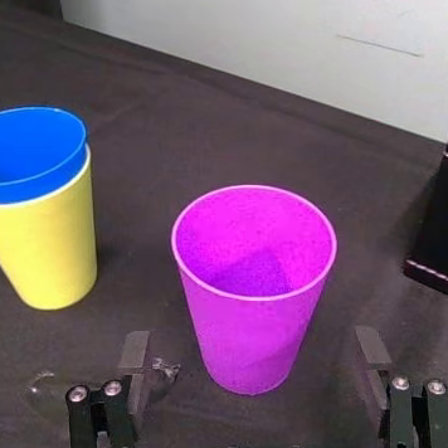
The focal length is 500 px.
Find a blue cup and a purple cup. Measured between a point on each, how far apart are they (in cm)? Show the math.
Blue cup: at (11, 155), depth ~ 25.4 cm
Purple cup: at (256, 248), depth ~ 23.6 cm
Gap in the image plane ~ 13.2 cm
Depth gap = 25.4 - 23.6 = 1.8 cm
Straight-line distance = sqrt(gap in the image plane**2 + depth gap**2) = sqrt(13.2**2 + 1.8**2) = 13.3 cm
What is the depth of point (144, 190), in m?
0.344
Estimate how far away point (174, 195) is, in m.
0.338
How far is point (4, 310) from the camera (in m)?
0.265
